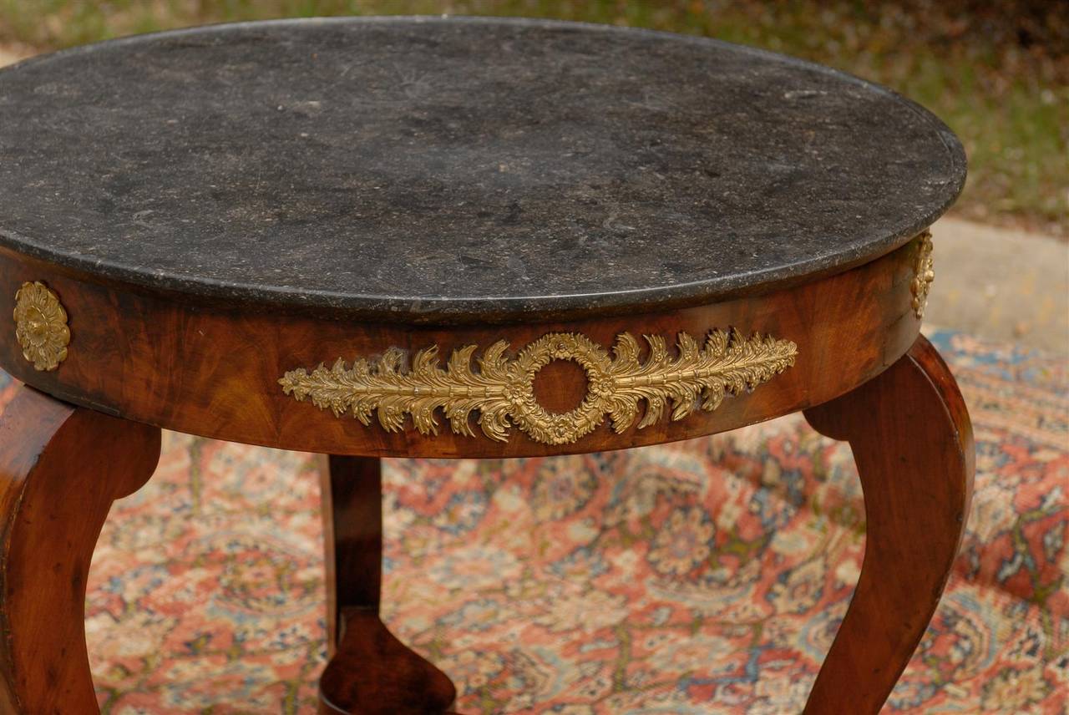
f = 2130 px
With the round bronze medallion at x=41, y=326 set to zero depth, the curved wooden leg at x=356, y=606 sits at 0.68 m.
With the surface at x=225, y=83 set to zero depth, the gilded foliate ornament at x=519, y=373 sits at -0.40 m.
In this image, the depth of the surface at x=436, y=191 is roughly 1.53 m.
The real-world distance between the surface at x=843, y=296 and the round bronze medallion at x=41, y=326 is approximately 0.55 m.
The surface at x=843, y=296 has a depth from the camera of 1.48 m.
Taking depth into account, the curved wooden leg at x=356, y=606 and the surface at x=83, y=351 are 0.75 m apart.
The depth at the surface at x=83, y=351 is 1.44 m.
